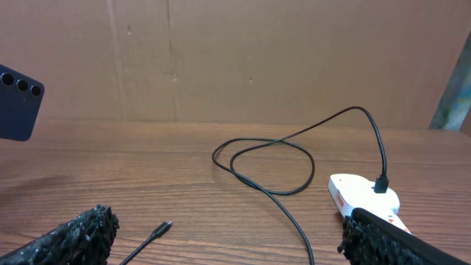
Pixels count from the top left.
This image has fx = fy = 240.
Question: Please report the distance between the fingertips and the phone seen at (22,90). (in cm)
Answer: 31.6

